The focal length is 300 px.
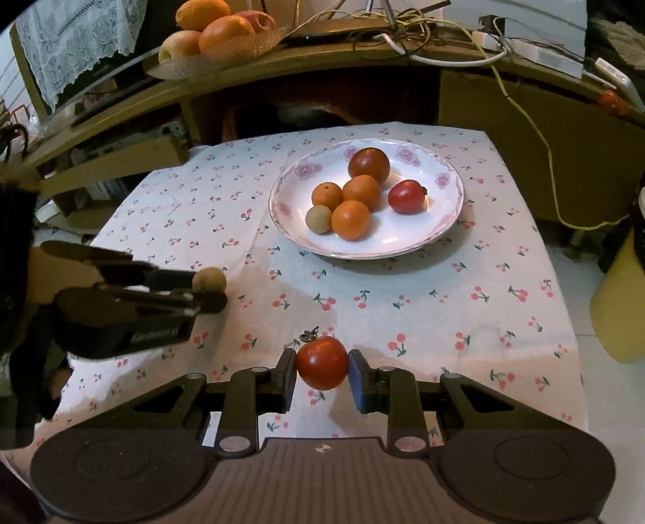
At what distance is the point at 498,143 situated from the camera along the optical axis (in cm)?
36.2

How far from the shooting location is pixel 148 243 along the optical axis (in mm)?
319

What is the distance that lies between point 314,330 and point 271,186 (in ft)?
0.660

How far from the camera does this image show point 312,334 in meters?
0.217

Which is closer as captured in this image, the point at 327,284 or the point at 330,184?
the point at 327,284

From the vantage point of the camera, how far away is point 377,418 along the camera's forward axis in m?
0.172

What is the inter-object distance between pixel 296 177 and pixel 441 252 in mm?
165

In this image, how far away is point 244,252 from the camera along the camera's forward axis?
0.283 m

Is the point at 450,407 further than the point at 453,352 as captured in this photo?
No

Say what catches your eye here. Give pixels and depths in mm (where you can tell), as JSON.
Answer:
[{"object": "small brown fruit", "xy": [318, 219], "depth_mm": 255}, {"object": "white floral plate", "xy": [439, 169], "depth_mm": 267}, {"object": "yellow container", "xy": [621, 306]}, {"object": "dark red tomato", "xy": [369, 163], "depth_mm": 269}]

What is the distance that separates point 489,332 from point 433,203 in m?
0.133

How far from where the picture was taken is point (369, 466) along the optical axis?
0.162ft

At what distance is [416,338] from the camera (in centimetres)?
20.0

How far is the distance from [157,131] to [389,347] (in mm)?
531

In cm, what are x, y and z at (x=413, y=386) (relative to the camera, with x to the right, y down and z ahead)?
(2.7, 3.1, 8.5)

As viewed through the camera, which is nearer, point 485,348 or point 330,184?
point 485,348

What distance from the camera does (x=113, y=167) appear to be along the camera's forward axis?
0.465m

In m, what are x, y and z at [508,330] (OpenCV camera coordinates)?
(0.133, 0.034, 0.187)
